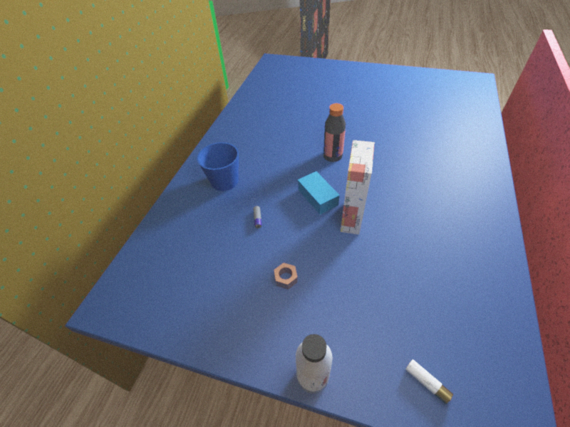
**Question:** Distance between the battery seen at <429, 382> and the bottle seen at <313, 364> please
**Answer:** 19.1 centimetres

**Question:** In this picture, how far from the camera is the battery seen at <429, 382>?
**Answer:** 47.3 centimetres

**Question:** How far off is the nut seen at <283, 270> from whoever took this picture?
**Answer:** 61.1 centimetres

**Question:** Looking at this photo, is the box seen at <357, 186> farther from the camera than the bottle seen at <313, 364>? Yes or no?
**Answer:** Yes

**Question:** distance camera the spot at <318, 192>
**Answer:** 70.2 centimetres

